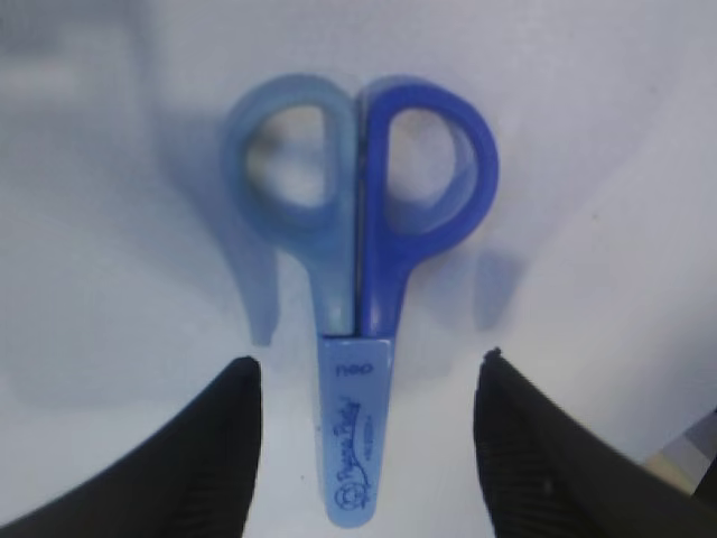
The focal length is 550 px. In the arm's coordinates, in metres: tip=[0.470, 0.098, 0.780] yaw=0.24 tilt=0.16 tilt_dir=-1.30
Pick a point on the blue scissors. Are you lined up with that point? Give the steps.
Blue scissors: pixel (361, 280)
Going straight down, the gripper lands at: (369, 378)
Offset right in the image ≈ -0.002 m
Offset up in the image ≈ 0.025 m
Image right, in the arm's axes = (cos(yaw), sin(yaw)) = (cos(0.24), sin(0.24)) = (0.971, 0.238)
Image up, in the arm's axes = (-sin(yaw), cos(yaw)) = (-0.238, 0.971)
Move = offset right × image right + offset up × image up = -0.002 × (0.971, 0.238) + 0.025 × (-0.238, 0.971) = (-0.008, 0.024) m
New position = tip + move = (0.470, 0.098) + (-0.008, 0.024) = (0.462, 0.122) m
Distance to move = √((-0.008)² + 0.024²) = 0.025 m
Lined up (within 0.02 m)? 0.025 ≥ 0.02, so no
